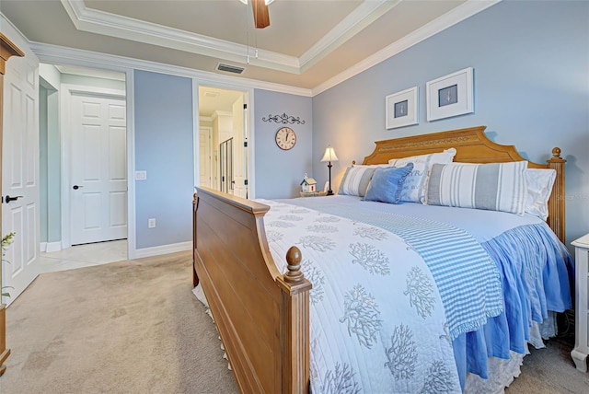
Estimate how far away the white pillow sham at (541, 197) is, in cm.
176.6
